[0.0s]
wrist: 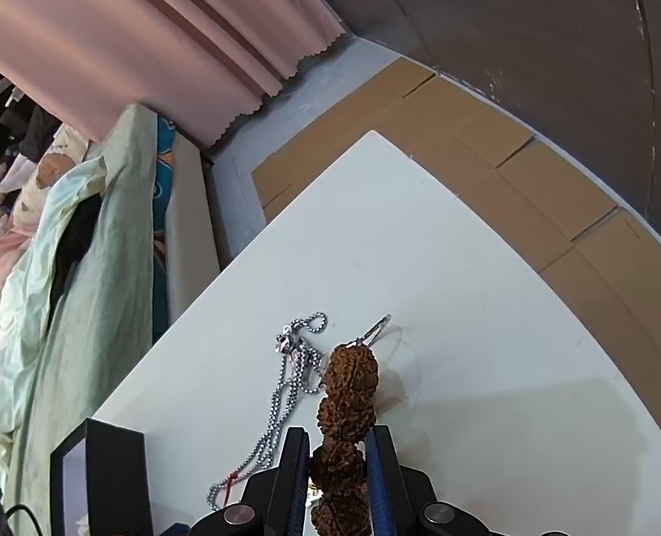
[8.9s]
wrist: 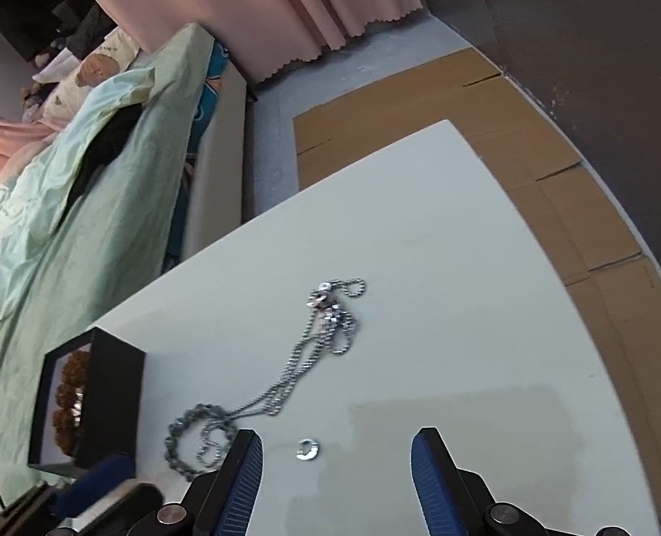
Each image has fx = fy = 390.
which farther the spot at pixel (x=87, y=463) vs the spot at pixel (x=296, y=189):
The spot at pixel (x=296, y=189).
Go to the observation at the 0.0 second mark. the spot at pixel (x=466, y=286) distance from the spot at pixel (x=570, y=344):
6.0 cm.
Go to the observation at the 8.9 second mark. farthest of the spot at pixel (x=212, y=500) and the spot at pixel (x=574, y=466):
The spot at pixel (x=574, y=466).
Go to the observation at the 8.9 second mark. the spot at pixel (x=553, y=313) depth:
17.6 cm.
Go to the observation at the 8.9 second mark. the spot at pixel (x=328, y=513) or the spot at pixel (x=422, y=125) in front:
The spot at pixel (x=328, y=513).
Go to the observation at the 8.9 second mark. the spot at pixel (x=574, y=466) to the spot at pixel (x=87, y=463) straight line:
30.4 cm.
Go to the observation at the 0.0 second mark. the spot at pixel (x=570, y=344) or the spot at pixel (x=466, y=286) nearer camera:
The spot at pixel (x=570, y=344).
